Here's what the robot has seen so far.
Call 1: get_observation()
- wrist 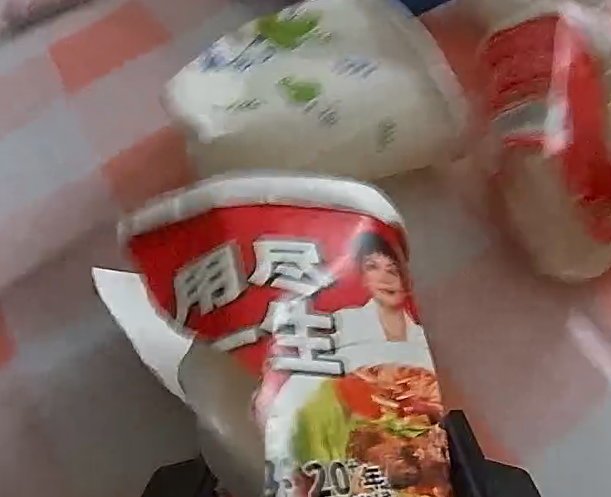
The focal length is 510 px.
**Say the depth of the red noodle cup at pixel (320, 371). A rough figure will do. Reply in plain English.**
About 9 centimetres from the camera.

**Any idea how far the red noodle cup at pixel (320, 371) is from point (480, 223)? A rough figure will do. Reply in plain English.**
Close to 9 centimetres.

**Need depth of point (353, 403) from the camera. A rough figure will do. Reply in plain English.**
Depth: 9 centimetres.

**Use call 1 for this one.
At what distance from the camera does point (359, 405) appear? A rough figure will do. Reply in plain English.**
Maybe 9 centimetres.

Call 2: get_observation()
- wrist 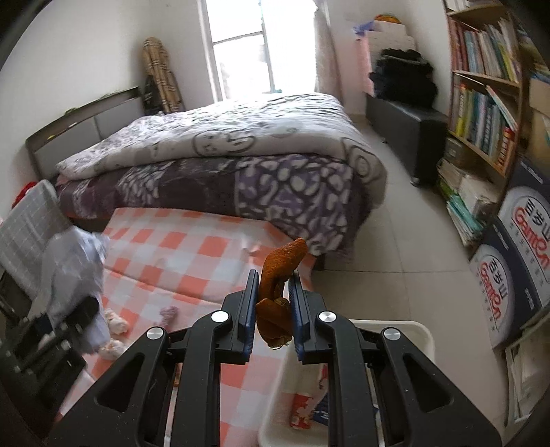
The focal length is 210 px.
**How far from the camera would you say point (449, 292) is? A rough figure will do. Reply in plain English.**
I'd say 50 centimetres.

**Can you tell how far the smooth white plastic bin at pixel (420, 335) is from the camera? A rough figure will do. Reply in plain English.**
That's 23 centimetres.

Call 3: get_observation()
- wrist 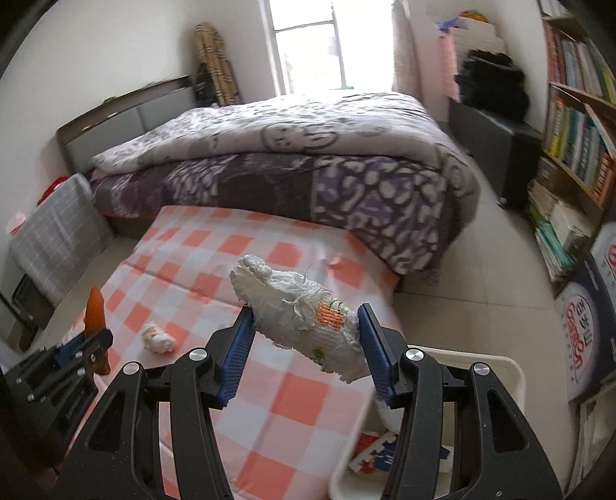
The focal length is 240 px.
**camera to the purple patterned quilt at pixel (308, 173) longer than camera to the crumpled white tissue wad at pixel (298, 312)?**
Yes.

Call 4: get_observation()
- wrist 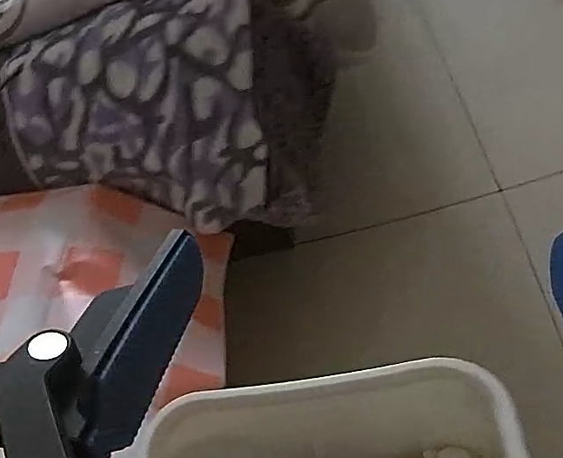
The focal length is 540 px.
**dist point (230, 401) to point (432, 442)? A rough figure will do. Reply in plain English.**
~14 centimetres

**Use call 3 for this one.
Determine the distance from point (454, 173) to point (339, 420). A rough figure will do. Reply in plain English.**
Roughly 50 centimetres.

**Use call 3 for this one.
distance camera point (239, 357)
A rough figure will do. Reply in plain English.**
That's 8 centimetres.

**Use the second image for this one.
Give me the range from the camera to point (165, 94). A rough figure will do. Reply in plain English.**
It's roughly 194 centimetres from the lens.

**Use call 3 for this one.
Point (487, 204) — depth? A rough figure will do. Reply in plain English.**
I'd estimate 88 centimetres.

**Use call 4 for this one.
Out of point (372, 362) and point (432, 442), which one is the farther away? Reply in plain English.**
Point (372, 362) is deeper.

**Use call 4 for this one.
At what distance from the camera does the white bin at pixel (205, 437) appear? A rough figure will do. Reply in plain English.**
I'd estimate 34 centimetres.

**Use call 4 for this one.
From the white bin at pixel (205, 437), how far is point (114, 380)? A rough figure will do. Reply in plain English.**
~28 centimetres

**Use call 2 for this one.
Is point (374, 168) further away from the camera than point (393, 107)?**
No.

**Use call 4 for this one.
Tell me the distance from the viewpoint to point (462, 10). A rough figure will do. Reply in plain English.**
88 centimetres or so.

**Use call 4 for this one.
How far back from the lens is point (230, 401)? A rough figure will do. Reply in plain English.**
Point (230, 401) sits about 32 centimetres away.

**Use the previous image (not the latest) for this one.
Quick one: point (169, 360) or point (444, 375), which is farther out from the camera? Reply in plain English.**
Point (169, 360) is further.

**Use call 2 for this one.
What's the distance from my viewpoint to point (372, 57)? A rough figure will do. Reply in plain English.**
Roughly 118 centimetres from the viewpoint.

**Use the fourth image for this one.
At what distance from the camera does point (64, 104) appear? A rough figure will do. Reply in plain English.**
Approximately 49 centimetres.

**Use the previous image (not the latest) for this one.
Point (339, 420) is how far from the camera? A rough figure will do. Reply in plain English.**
21 centimetres, roughly.

